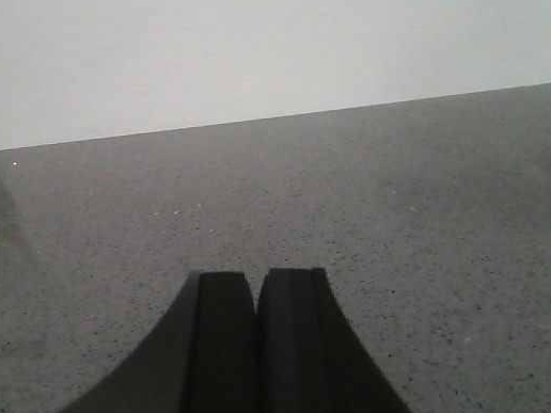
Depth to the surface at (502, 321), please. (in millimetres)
Somewhere near 288mm.
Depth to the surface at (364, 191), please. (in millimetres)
Somewhere near 453mm.
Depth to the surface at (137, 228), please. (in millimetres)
Somewhere near 426mm.
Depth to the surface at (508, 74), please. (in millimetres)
Somewhere near 694mm.
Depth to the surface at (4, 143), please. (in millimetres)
Somewhere near 675mm.
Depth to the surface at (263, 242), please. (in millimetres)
Somewhere near 388mm.
